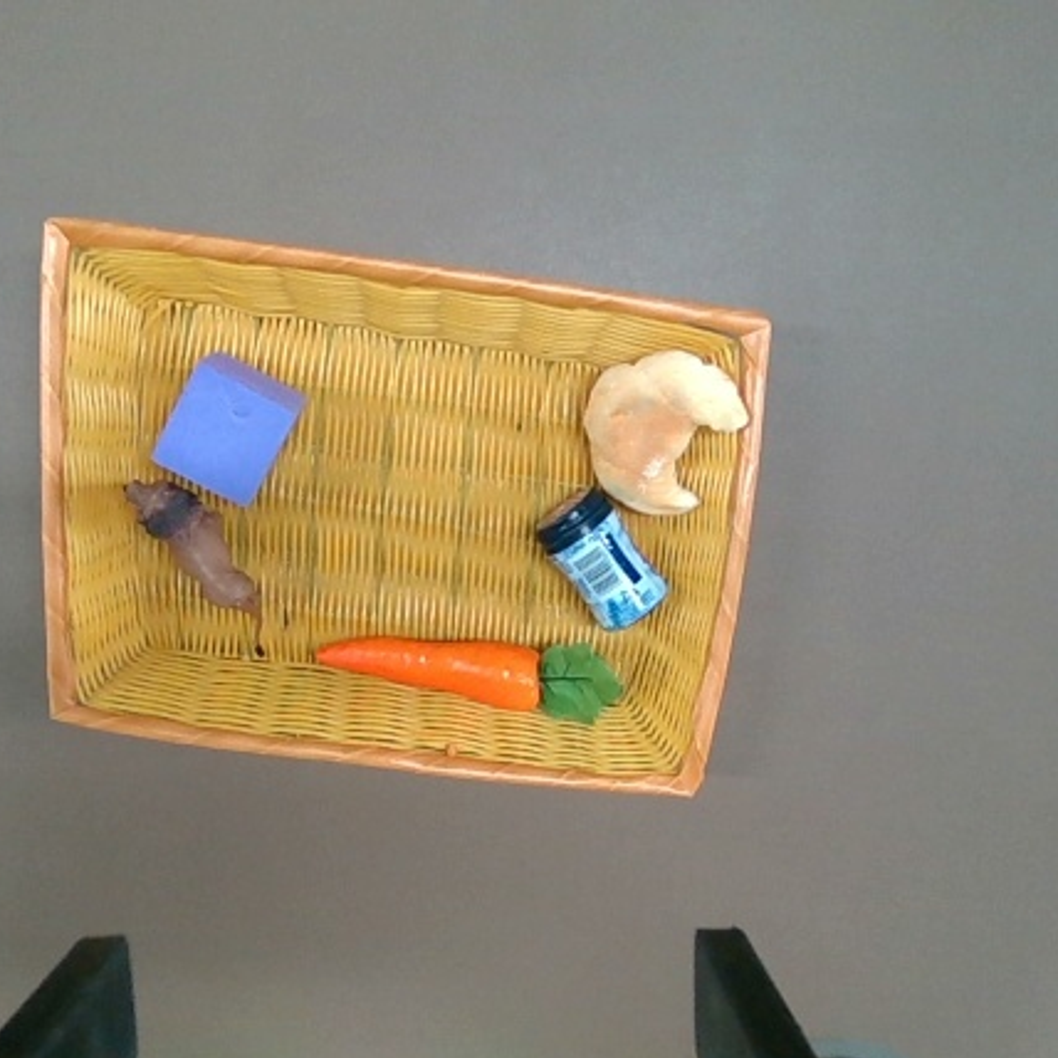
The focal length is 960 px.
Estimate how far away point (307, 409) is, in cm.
57.9
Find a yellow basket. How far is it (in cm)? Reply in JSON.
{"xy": [438, 438], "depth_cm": 58.7}
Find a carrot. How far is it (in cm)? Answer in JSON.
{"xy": [564, 681], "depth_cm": 59.4}
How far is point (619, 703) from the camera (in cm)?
61.5
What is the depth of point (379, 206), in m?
0.559
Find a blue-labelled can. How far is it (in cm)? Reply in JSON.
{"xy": [587, 542], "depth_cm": 56.1}
